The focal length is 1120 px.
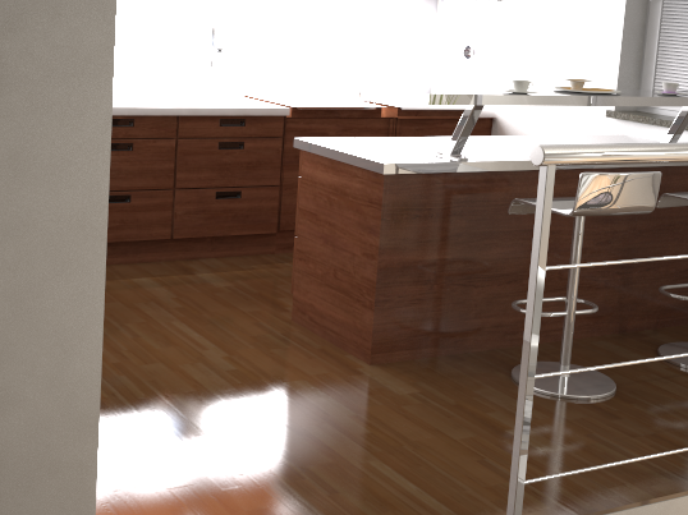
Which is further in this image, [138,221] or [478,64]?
[478,64]

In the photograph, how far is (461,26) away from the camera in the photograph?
22.3ft

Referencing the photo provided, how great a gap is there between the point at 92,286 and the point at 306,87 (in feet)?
14.6

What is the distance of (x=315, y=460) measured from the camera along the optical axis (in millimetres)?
3470

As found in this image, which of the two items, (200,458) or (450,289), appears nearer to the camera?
(200,458)

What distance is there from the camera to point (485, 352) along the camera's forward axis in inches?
184

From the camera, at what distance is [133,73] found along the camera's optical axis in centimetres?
584

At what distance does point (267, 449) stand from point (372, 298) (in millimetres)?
985

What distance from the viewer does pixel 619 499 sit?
3396 millimetres

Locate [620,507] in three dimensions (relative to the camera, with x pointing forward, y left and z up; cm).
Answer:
(335, -79, -71)

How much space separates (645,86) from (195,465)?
3487 millimetres

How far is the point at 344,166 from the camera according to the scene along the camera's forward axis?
175 inches

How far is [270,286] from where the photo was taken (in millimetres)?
5393

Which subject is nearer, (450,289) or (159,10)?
(450,289)

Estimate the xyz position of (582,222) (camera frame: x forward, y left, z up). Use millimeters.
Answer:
(4227, -882, 133)

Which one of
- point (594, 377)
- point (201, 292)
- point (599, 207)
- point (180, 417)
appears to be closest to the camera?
point (180, 417)

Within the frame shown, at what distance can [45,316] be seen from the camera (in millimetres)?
2271

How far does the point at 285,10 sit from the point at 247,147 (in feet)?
3.56

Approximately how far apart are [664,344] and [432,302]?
3.69ft

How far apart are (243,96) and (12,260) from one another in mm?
4326

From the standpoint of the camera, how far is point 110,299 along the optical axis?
4967mm

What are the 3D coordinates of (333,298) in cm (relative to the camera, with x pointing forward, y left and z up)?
(458, 5, -16)

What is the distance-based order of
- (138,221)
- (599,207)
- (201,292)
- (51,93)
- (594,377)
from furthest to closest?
(138,221)
(201,292)
(594,377)
(599,207)
(51,93)
